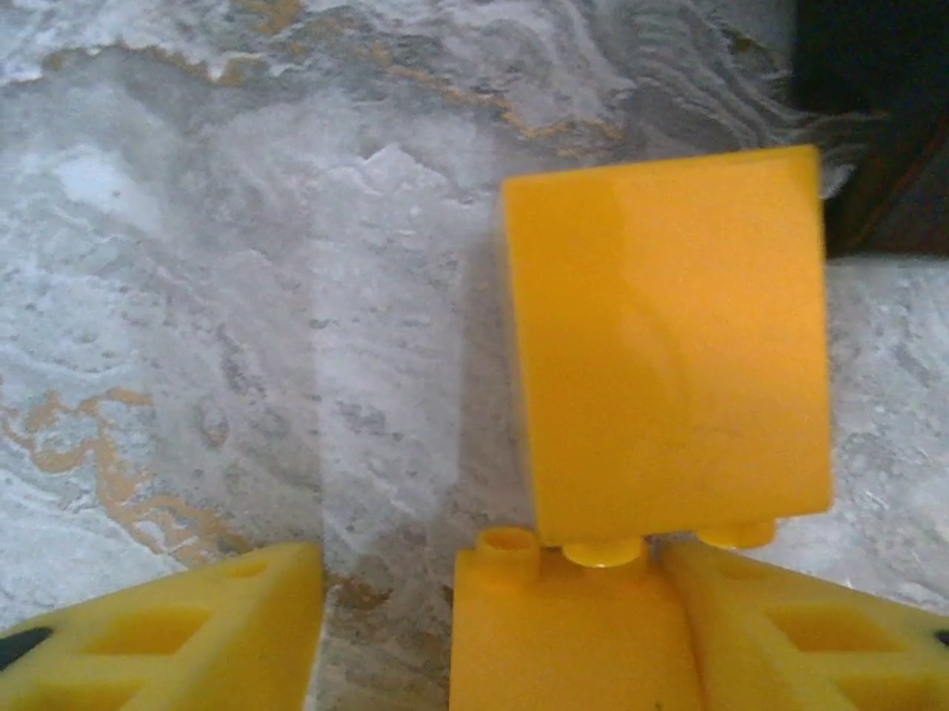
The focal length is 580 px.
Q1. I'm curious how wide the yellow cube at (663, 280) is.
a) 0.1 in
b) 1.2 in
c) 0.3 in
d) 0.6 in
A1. b)

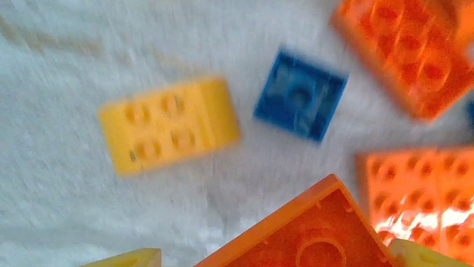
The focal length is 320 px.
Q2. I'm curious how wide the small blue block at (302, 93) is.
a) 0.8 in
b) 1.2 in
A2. b)

